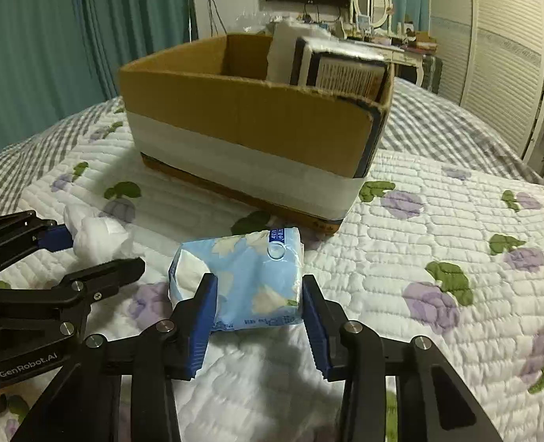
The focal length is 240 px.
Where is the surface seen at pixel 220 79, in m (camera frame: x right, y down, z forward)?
(-0.028, -0.080, 0.118)

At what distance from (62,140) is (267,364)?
1.487ft

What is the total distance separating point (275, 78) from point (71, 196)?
0.263 m

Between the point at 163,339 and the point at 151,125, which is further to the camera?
the point at 151,125

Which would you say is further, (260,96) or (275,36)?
(275,36)

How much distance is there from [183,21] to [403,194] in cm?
209.4

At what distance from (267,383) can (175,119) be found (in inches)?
6.90

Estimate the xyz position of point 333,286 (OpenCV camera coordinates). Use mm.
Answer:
(40, 42, 149)

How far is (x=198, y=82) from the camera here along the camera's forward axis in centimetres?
12.4

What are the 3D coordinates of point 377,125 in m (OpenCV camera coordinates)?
(0.055, -0.049, 0.110)

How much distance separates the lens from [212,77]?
120 millimetres

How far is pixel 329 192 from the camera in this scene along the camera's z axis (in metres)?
0.153

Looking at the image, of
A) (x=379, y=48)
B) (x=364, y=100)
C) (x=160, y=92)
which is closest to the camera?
(x=364, y=100)

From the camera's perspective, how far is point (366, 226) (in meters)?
0.191

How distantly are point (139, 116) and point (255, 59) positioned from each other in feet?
0.585

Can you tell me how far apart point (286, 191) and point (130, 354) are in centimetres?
13.5

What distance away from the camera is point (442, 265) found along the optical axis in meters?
0.149

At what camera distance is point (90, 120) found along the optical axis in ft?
1.048

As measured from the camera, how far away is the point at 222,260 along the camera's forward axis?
125 mm

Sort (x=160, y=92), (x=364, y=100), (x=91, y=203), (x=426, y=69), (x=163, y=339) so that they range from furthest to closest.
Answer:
1. (x=426, y=69)
2. (x=91, y=203)
3. (x=160, y=92)
4. (x=364, y=100)
5. (x=163, y=339)

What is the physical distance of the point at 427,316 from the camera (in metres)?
0.121

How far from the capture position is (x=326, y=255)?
0.557 feet
